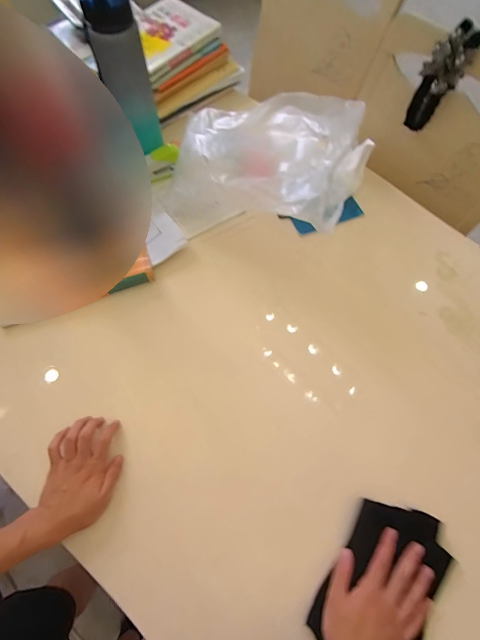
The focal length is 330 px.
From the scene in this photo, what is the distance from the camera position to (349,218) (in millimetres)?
653

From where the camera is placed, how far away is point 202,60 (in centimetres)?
72.8

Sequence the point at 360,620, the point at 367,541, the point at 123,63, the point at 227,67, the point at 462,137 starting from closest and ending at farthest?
the point at 360,620, the point at 367,541, the point at 123,63, the point at 462,137, the point at 227,67

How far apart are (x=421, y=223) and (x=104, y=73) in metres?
0.62

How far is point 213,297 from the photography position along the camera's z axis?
613mm

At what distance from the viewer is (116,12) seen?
45.0 centimetres

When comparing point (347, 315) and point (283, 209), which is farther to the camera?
point (347, 315)

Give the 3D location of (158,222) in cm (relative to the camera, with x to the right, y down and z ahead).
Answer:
(-15.2, -18.3, 61.6)

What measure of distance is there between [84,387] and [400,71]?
84.0 cm

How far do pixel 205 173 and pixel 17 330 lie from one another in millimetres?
409

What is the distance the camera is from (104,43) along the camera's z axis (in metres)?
0.49

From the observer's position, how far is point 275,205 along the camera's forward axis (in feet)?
1.70

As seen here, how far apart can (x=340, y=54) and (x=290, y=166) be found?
45.9 cm

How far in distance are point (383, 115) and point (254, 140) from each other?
326 mm

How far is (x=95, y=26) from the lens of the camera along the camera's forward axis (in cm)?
46.7

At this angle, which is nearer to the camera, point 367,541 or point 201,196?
point 367,541

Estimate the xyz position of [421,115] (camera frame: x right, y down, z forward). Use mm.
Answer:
(339, -382, 613)

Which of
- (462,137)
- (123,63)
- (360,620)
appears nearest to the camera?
(360,620)

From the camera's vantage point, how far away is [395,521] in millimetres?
438

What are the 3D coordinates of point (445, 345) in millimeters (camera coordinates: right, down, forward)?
(356, 45, 569)

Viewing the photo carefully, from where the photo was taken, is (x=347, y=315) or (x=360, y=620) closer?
(x=360, y=620)

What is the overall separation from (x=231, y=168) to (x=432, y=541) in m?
0.61

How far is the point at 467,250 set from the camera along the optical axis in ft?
2.00
